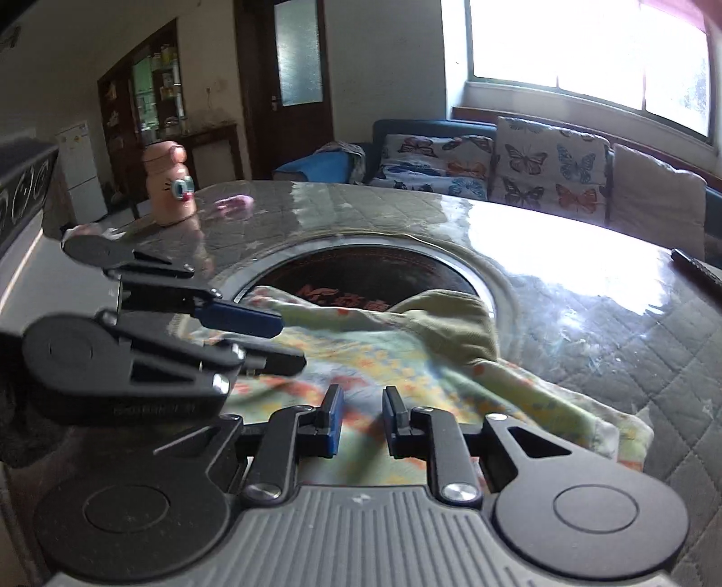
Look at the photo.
What is the depth value of the small pink scrap at (233, 206) (millimeters)?
543 mm
What's the camera depth reading for the dark circular inset at (361, 271) (millimeters)?
344 mm
Estimate the camera's range to the cartoon eye at (169, 183). Use millimeters.
488 mm
Compared with the round table at (587, 316), is pixel (431, 247) closer to the camera? Answer yes or no.
no
